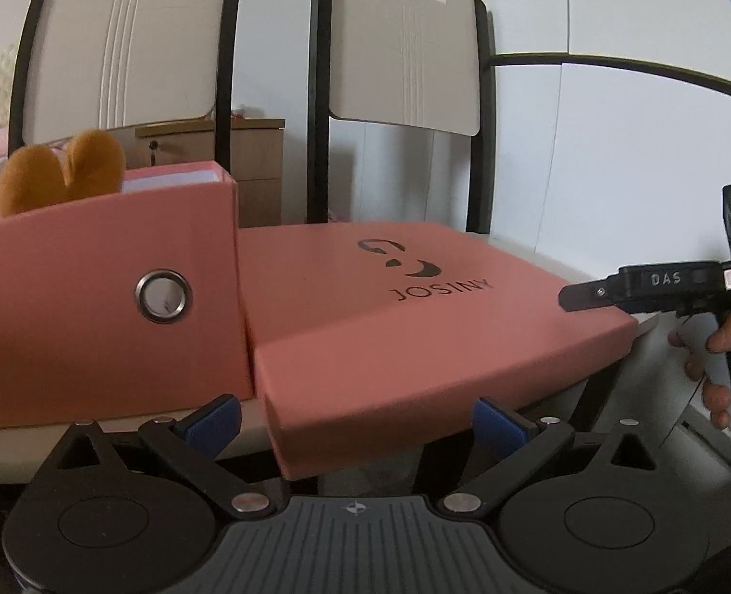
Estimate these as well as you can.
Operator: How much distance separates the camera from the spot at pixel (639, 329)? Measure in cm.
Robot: ~33.4 cm
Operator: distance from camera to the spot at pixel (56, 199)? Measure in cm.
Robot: ~12.5 cm
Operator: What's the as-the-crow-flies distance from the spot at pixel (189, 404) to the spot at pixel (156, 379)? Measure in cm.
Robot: ~2.4 cm
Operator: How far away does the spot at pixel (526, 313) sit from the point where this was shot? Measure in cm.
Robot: ~24.1 cm
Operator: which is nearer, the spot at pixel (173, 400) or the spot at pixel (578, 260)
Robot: the spot at pixel (173, 400)
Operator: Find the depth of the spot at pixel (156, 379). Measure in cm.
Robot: ~16.2 cm
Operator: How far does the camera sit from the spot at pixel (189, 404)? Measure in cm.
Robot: ~17.5 cm
